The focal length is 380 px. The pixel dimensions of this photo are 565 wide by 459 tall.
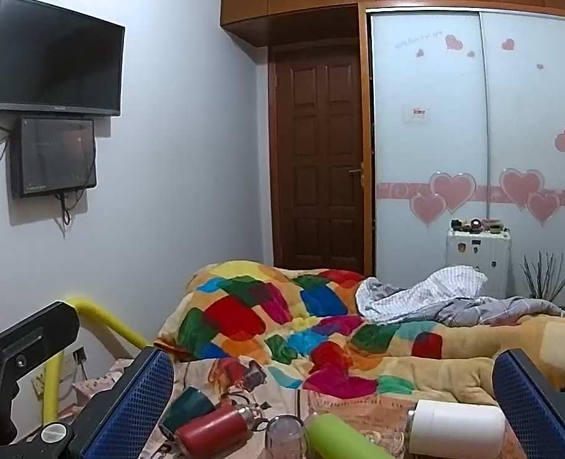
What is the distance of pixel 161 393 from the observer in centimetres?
10.3

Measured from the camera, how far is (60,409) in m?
1.250

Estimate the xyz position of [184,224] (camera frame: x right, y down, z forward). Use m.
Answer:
(-0.593, -0.034, 2.245)

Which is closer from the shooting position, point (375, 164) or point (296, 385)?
point (296, 385)

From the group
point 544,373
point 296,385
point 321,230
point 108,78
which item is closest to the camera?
point 544,373

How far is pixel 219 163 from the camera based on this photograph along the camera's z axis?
2.634m

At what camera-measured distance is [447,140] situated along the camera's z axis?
2.107 meters

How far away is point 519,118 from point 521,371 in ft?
7.742

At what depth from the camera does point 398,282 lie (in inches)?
91.80

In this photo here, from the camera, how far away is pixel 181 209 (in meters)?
2.220

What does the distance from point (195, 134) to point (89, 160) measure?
98.6cm

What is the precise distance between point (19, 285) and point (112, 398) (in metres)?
1.465

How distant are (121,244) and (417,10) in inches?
86.32

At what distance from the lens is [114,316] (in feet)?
5.177

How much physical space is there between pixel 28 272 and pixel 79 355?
0.443m

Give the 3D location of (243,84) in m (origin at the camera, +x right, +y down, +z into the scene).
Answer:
(-0.333, -1.158, 2.893)

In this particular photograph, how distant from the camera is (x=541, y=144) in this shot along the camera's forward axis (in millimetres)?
1864

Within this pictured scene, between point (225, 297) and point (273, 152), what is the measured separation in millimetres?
2244

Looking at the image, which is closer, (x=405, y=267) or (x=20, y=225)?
(x=20, y=225)

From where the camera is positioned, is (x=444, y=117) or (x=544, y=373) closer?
(x=544, y=373)

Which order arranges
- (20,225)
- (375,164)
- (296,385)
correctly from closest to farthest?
(296,385) < (20,225) < (375,164)

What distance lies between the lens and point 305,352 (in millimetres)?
1010

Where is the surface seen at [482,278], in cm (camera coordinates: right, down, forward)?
(69.5, 16.9, 119.8)
